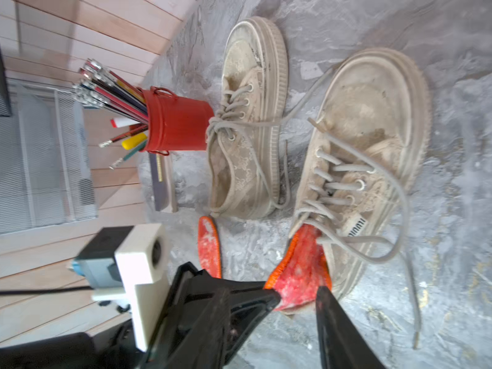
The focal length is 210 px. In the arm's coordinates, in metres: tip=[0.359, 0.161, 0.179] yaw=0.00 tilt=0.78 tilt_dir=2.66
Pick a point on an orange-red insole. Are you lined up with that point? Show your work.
Orange-red insole: at (301, 273)
Going straight down, the gripper lands at: (363, 230)
Gap right in the picture ≈ -0.032 m
Gap up in the picture ≈ -0.031 m
Picture right, in the arm's axes = (cos(yaw), sin(yaw)) = (cos(0.00), sin(0.00)) = (1.000, 0.000)
Picture up, in the arm's axes = (-sin(yaw), cos(yaw)) = (0.000, 1.000)
Move = gap right · picture right + gap up · picture up = -0.032 · (1.000, 0.000) + (-0.031) · (0.000, 1.000) = (-0.032, -0.031) m
New position = tip + move = (0.359, 0.161) + (-0.032, -0.031) = (0.327, 0.130) m
Distance to move = √((-0.032)² + (-0.031)²) = 0.045 m
Lined up (within 0.02 m)? 0.045 ≥ 0.02, so no
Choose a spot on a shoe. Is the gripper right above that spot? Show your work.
Shoe: at (244, 128)
Going straight down, the gripper lands at: (363, 230)
Gap right in the picture ≈ -0.130 m
Gap up in the picture ≈ 0.088 m
Picture right, in the arm's axes = (cos(yaw), sin(yaw)) = (cos(0.00), sin(0.00)) = (1.000, 0.000)
Picture up, in the arm's axes = (-sin(yaw), cos(yaw)) = (0.000, 1.000)
Move = gap right · picture right + gap up · picture up = -0.130 · (1.000, 0.000) + 0.088 · (0.000, 1.000) = (-0.130, 0.088) m
New position = tip + move = (0.359, 0.161) + (-0.130, 0.088) = (0.229, 0.249) m
Distance to move = √((-0.130)² + 0.088²) = 0.157 m
Lined up (within 0.02 m)? 0.157 ≥ 0.02, so no
